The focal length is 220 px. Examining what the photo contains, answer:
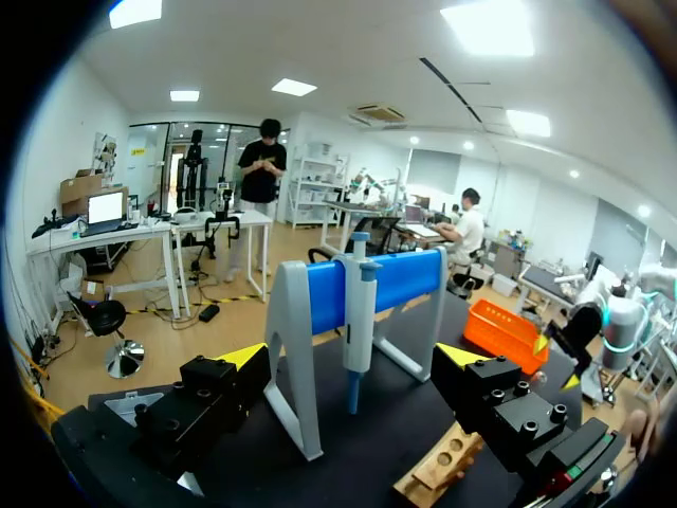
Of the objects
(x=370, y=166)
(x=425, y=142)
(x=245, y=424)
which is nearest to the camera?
(x=245, y=424)

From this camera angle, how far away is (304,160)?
4.083 metres

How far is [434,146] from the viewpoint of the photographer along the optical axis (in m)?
4.847

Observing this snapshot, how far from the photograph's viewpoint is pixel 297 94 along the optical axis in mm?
2934

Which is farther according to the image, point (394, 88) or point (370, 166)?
point (370, 166)

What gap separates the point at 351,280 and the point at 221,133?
5.752 meters

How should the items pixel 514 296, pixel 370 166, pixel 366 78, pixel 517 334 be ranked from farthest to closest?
pixel 370 166 > pixel 514 296 > pixel 366 78 > pixel 517 334

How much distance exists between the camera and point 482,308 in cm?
65.1

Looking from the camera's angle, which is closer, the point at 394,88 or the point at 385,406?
the point at 385,406

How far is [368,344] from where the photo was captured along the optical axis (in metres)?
0.219

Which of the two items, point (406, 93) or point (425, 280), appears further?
point (406, 93)

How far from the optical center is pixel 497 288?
311.7 cm

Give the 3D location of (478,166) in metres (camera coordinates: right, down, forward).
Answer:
(3.157, -2.415, 4.483)

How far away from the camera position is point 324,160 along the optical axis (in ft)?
14.463

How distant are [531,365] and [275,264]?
2.738 metres

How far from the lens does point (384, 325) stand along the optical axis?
494 millimetres

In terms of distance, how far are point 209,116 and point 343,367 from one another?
5.760m

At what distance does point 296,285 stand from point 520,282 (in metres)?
1.912

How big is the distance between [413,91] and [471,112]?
0.930 metres

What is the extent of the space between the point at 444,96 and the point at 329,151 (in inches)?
109.00

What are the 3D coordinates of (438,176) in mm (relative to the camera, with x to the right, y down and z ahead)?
(2388, -2398, 5405)

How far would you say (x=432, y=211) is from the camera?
5437mm

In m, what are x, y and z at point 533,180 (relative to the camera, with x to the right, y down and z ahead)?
(4.036, -1.861, 3.443)
